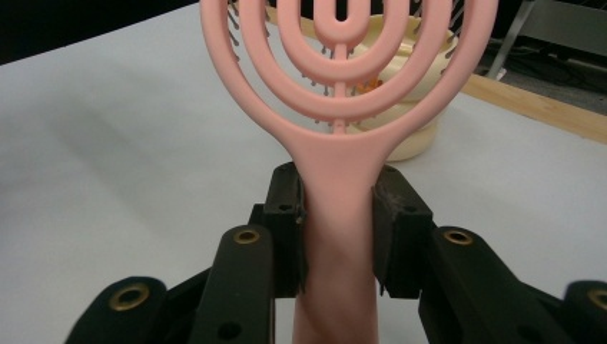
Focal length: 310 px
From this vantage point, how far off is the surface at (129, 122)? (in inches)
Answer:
12.7 inches
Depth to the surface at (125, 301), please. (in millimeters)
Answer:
56 millimeters
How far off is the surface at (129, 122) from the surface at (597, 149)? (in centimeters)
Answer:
46.6 centimeters
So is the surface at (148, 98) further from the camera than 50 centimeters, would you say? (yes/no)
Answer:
No
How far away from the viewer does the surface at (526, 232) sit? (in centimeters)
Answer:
23.3 centimeters
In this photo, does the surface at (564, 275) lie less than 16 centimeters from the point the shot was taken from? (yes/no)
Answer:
No
